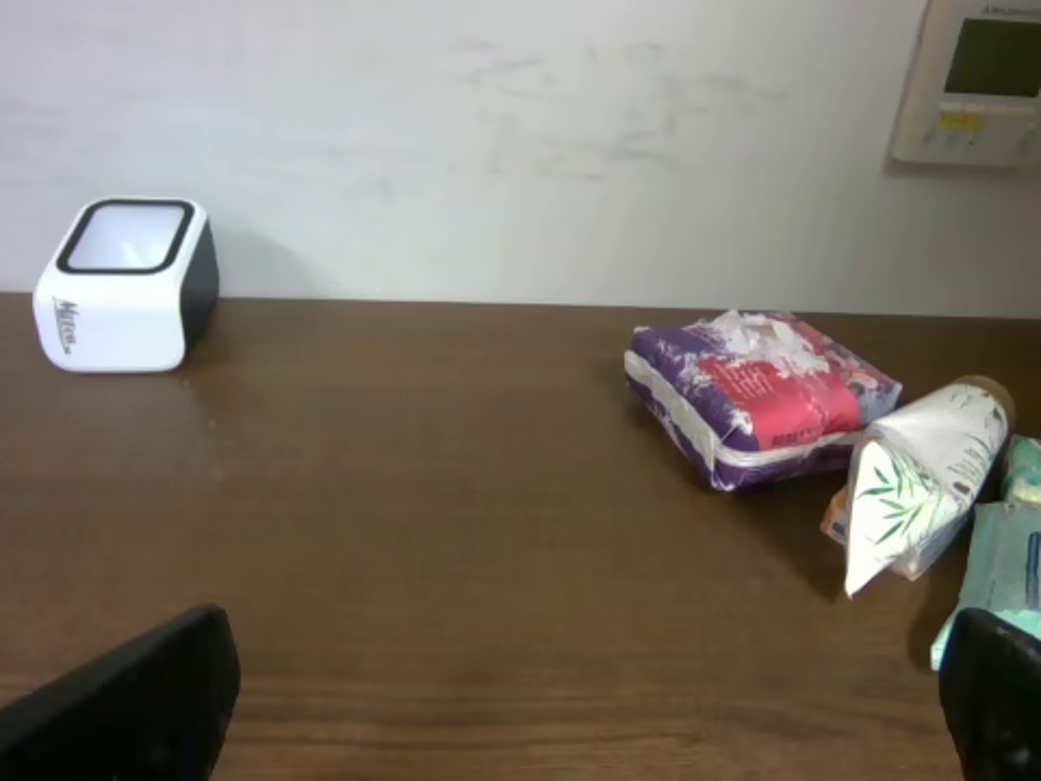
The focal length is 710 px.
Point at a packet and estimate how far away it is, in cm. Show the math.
Pixel: (757, 391)
Edge pixels: (655, 414), (879, 372)
Span in pixels = √((879 − 655)² + (414 − 372)²) = 228 px
Physical span ≈ 13.6 cm
Distance from the camera = focal length × physical span ÷ span in pixels = 710 × 13.6 ÷ 228 = 42.4 cm
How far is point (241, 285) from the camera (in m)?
0.602
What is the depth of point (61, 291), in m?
0.454
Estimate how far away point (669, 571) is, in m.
0.349
